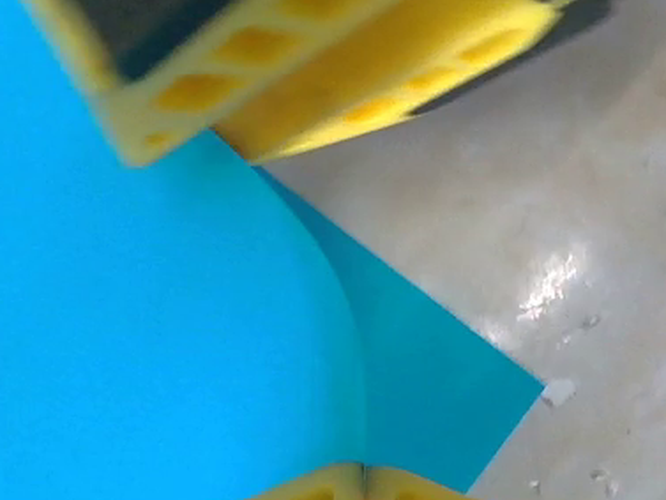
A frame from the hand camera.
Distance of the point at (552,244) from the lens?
about 148 mm
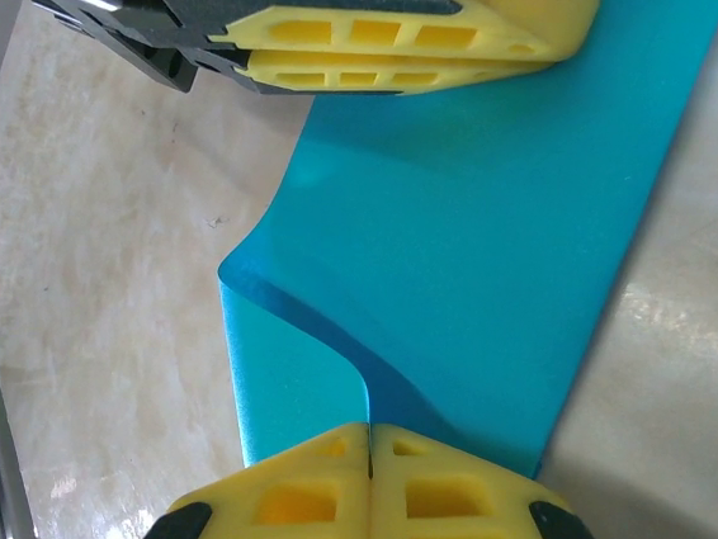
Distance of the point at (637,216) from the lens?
about 83 mm
